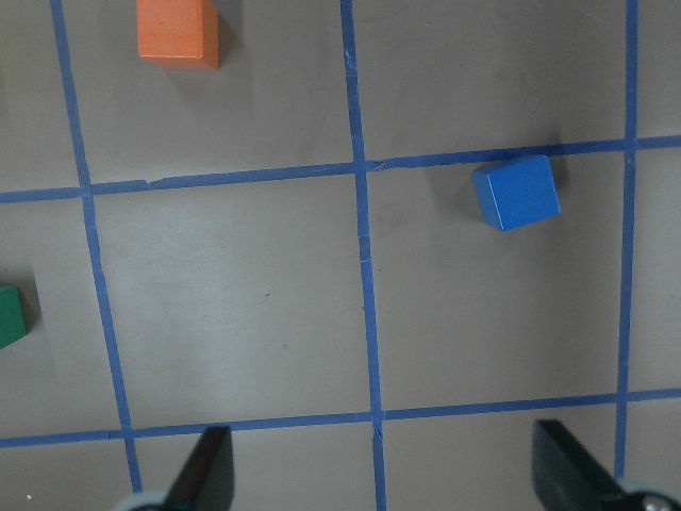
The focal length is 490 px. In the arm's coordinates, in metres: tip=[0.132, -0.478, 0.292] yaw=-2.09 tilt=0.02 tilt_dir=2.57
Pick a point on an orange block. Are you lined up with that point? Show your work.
Orange block: pixel (176, 29)
Going straight down, the gripper lands at: (358, 280)
Error right in the picture ~ -0.132 m
Error up in the picture ~ 0.203 m
Picture right, in the arm's axes = (cos(yaw), sin(yaw)) = (cos(-2.09), sin(-2.09)) = (-0.496, -0.868)
Picture up, in the arm's axes = (-sin(yaw), cos(yaw)) = (0.868, -0.496)
Move = error right * picture right + error up * picture up = -0.132 * (-0.496, -0.868) + 0.203 * (0.868, -0.496) = (0.242, 0.014) m
New position = tip + move = (0.132, -0.478) + (0.242, 0.014) = (0.374, -0.464) m
Length of the move = sqrt(0.242**2 + 0.014**2) = 0.242 m
Lined up (within 0.02 m)? 0.242 >= 0.02, so no
